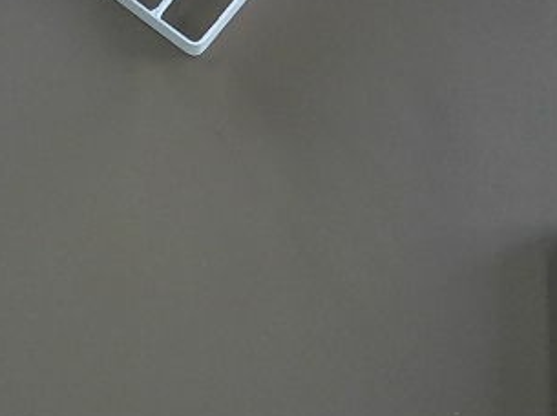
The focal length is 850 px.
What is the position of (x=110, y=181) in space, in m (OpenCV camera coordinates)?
(-0.077, -0.012, 0.385)

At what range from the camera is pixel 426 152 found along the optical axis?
405 millimetres

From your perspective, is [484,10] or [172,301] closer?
[172,301]

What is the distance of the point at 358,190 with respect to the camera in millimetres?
397

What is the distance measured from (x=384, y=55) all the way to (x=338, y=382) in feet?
0.51

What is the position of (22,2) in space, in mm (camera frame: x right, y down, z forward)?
(-123, -99, 396)

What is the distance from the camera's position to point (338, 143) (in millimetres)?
401

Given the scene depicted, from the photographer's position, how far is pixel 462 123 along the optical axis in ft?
1.34

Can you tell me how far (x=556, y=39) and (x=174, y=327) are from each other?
0.755 feet

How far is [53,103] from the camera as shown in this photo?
38.9 centimetres

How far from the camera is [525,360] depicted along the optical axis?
391 millimetres

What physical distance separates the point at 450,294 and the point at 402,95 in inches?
3.75

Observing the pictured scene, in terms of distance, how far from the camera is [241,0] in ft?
1.33

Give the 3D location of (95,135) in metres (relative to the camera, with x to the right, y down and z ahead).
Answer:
(-0.085, -0.033, 0.388)

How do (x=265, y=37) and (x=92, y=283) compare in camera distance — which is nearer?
(x=92, y=283)

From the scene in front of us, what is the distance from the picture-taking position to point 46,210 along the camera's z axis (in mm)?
379

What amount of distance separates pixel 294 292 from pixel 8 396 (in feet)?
0.44

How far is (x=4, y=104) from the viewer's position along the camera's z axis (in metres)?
0.39

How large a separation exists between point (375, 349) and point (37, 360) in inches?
5.84

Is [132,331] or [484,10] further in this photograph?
[484,10]

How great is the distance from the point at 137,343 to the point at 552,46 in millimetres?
243
